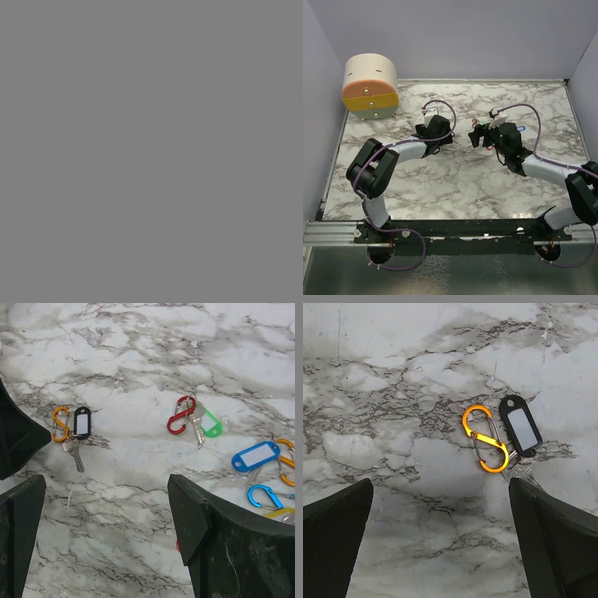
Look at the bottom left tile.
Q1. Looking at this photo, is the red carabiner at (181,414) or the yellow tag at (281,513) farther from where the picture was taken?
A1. the red carabiner

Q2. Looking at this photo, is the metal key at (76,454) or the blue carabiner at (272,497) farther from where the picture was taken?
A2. the metal key

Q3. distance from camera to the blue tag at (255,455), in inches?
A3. 10.0 inches

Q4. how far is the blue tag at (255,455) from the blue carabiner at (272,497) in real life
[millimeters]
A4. 44 millimeters

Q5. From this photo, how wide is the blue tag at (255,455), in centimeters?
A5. 2.2 centimeters

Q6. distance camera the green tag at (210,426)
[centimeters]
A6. 28.2 centimeters

